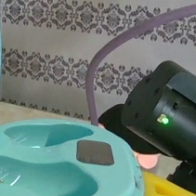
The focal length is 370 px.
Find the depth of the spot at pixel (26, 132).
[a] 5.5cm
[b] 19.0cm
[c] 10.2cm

c

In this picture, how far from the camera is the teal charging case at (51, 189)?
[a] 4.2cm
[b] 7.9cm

b

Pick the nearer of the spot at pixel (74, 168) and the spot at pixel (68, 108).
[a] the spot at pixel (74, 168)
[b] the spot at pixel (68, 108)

a

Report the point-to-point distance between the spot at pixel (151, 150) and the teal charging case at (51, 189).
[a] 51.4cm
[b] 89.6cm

a

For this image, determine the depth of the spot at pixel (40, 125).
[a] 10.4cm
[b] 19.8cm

a

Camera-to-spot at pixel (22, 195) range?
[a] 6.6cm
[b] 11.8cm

a

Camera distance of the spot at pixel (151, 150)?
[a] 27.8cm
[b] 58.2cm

b

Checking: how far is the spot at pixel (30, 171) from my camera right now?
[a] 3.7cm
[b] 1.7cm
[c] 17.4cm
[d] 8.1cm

d

